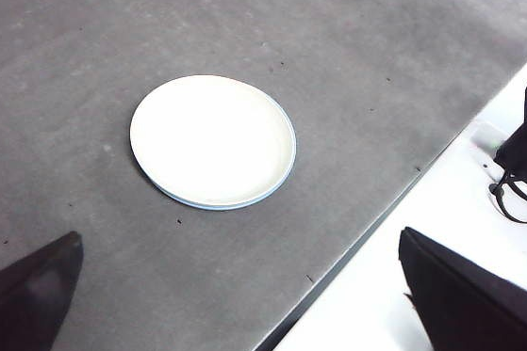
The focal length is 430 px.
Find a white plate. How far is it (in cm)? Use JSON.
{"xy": [212, 141], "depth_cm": 55.8}
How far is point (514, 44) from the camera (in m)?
0.748
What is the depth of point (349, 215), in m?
0.521
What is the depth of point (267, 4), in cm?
73.8
